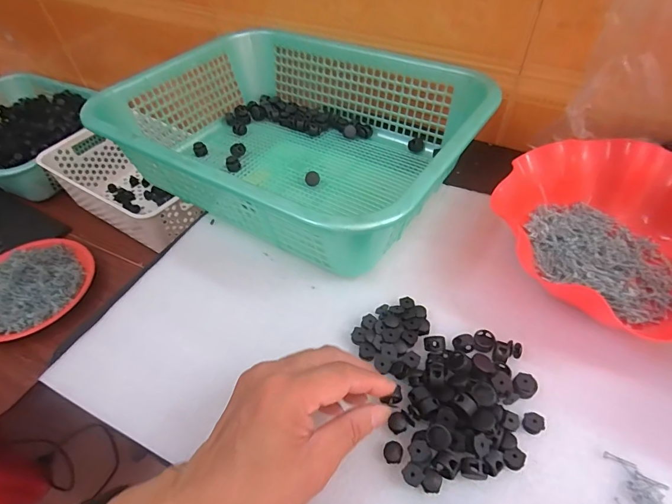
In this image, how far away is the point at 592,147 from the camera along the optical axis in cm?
41.5

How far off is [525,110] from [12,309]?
759 mm

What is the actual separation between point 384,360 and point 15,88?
118.7cm

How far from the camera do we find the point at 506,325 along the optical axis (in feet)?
1.153

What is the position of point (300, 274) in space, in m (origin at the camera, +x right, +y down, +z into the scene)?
(-0.035, 0.022, 0.399)

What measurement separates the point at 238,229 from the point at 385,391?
9.90 inches

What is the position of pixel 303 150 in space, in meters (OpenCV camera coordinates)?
(-0.042, -0.130, 0.528)

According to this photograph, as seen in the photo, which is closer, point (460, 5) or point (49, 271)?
point (460, 5)

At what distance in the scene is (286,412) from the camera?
0.220m

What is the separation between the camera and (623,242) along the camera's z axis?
0.391 metres

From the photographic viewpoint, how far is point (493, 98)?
16.20 inches

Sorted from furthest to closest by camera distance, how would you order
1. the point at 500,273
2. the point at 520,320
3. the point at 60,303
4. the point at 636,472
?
the point at 60,303 > the point at 500,273 > the point at 520,320 > the point at 636,472

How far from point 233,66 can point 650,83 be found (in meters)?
0.495

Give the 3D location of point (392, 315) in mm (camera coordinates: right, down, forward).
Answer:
(49, 55, 353)

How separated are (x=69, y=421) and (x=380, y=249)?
1.070m

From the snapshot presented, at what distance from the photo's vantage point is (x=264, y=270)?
40.2 cm

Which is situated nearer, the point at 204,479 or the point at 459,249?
the point at 204,479

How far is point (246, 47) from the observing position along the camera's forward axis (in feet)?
1.893

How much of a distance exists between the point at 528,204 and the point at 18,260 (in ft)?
2.451

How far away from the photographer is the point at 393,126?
53.6cm

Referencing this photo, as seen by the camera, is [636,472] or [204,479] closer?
[204,479]

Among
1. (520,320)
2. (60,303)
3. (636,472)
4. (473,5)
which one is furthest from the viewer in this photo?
(60,303)

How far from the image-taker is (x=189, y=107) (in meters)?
0.547
